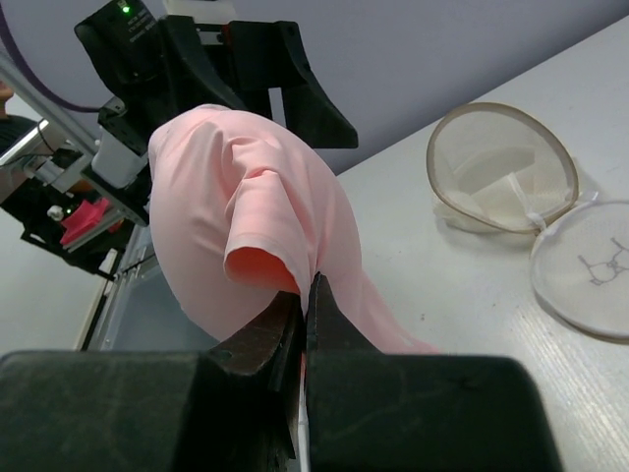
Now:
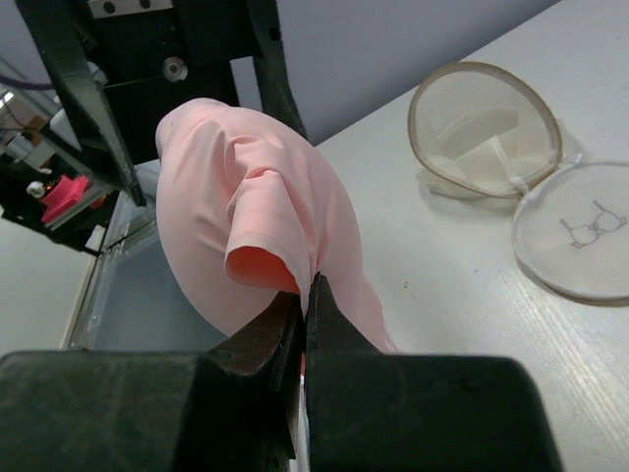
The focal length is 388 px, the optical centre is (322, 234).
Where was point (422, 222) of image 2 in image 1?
[438, 255]
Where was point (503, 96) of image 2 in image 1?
[519, 135]
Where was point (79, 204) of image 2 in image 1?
[97, 227]
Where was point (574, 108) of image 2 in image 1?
[588, 148]
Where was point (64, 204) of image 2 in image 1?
[83, 227]
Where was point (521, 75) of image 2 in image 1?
[535, 115]
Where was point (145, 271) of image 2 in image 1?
[161, 296]
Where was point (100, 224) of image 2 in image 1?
[114, 248]
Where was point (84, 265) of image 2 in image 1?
[95, 287]
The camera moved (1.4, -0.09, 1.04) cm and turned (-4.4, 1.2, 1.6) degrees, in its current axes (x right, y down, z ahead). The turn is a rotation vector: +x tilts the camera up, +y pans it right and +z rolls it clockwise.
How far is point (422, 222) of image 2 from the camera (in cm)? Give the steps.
In image 1: (438, 255)
Lens distortion: small
With the camera's turn undone = (438, 255) rotated by (4.4, -1.2, -1.6) degrees = (429, 222)
Parallax in x = 429 − 422 = 7 px, too small to triangulate
Depth ≈ 52.0 cm
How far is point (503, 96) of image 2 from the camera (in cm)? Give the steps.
In image 1: (519, 135)
Lens distortion: small
With the camera's turn undone = (519, 135) rotated by (4.4, -1.2, -1.6) degrees = (510, 98)
Parallax in x = 510 − 503 = 7 px, too small to triangulate
Depth ≈ 45.6 cm
